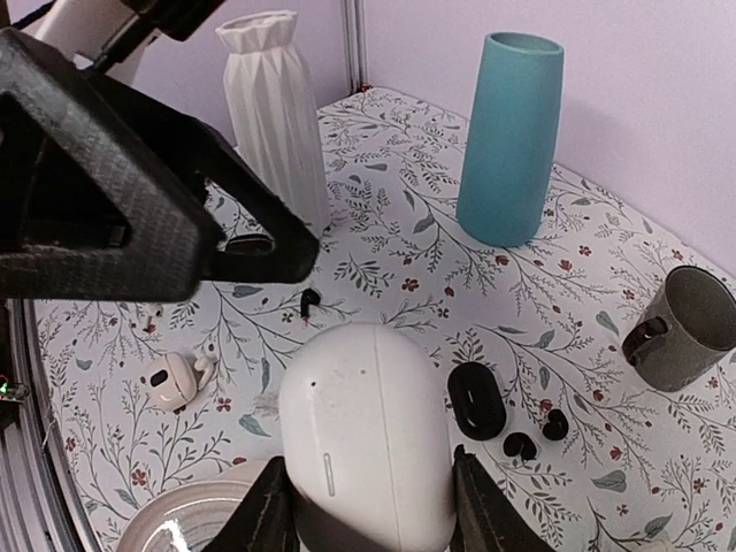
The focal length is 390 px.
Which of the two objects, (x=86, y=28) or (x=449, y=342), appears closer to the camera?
(x=86, y=28)

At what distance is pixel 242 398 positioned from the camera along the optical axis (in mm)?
314

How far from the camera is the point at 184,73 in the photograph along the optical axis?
0.52m

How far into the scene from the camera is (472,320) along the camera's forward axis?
35.7cm

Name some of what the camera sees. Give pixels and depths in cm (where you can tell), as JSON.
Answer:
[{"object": "white case", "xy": [368, 426], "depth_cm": 7.7}, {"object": "grey mug", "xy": [690, 328]}]

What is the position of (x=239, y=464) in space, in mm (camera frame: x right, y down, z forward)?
(-94, 138, 251)

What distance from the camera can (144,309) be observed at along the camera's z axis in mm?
380

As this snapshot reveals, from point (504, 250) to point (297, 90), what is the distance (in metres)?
0.27

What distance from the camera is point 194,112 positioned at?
22.37 inches

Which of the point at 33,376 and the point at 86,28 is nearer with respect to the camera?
the point at 86,28

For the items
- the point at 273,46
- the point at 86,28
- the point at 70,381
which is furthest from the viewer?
the point at 70,381

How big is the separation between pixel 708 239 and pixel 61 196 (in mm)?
605

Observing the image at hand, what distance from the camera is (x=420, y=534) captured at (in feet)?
0.23

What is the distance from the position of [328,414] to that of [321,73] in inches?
29.64

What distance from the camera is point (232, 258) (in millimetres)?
128

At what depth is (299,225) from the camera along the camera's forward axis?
0.13 metres

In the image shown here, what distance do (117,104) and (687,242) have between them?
0.60 m

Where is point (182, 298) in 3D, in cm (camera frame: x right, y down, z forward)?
(-3.3, 0.4, 6.4)
